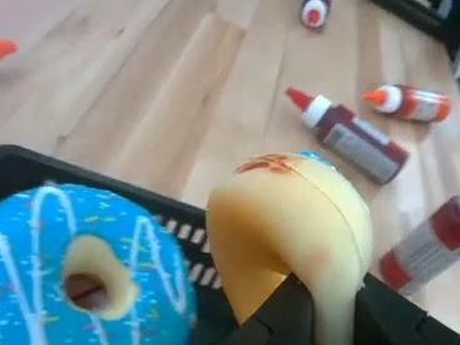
Which is horizontally closer to the image's right edge, the sauce bottle at (349, 136) or the blue frosted donut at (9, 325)? the sauce bottle
With a dark bar growing down from the image's top, would the blue frosted donut stay uncovered longer than the sauce bottle at (349, 136)? yes
To spot the sauce bottle at (349, 136) near the end of an edge-to-edge sweep of the photo, should the sweep begin at the left or right edge? left
If I push the blue frosted donut from its right side, will it move toward the centre or away from the centre of the photo? away from the centre
If the photo is cropped starting at the lower edge, would the sauce bottle at (349, 136) be removed before the blue frosted donut? no
